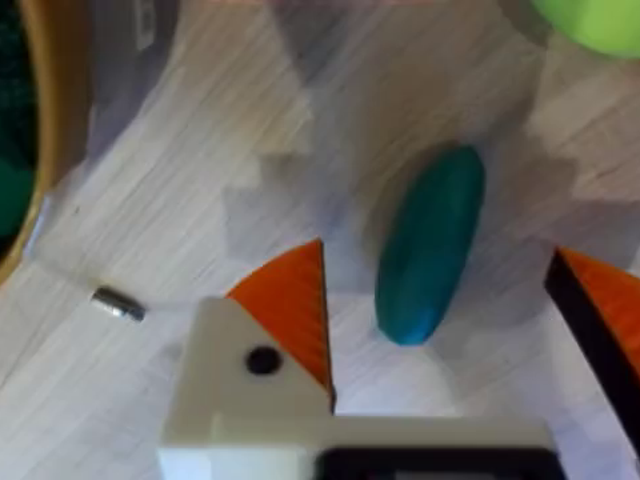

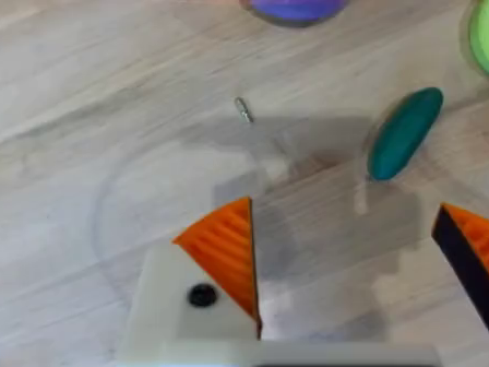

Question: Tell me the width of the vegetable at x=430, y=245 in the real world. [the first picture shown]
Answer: about 31 millimeters

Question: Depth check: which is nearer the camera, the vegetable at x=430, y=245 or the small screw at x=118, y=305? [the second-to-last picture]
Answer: the vegetable

